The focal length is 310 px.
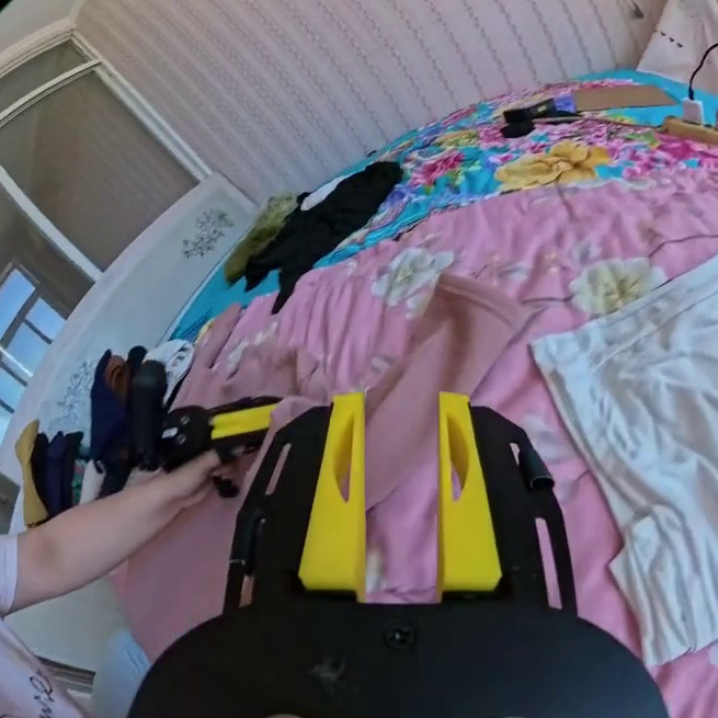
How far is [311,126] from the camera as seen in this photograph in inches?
57.23

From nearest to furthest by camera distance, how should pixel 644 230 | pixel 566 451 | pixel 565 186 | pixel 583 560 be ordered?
pixel 583 560
pixel 566 451
pixel 644 230
pixel 565 186

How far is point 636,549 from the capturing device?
134mm

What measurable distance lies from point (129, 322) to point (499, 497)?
1.75 meters

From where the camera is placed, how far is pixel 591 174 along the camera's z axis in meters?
0.42

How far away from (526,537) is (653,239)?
1.462ft

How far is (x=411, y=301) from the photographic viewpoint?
0.44m

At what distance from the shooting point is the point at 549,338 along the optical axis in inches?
10.88

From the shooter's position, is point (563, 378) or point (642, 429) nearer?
point (642, 429)

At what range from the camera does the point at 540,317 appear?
0.30m

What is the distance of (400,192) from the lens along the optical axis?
0.81m

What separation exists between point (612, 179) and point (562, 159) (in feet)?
0.50

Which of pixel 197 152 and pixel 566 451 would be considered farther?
pixel 197 152

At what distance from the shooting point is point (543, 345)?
0.905ft

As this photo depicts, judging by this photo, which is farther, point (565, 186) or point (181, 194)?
point (181, 194)

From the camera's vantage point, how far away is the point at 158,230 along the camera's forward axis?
1.48 metres

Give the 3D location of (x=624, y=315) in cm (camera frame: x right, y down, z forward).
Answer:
(27.1, -5.4, 24.5)

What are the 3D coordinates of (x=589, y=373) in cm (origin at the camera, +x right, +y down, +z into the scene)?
(21.2, 0.8, 23.5)

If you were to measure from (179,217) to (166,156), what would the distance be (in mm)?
596

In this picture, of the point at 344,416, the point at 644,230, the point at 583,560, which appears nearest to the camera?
the point at 344,416

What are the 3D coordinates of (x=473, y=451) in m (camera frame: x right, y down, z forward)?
(0.033, 0.027, 0.084)

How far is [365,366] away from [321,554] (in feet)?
1.19

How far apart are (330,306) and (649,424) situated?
512mm
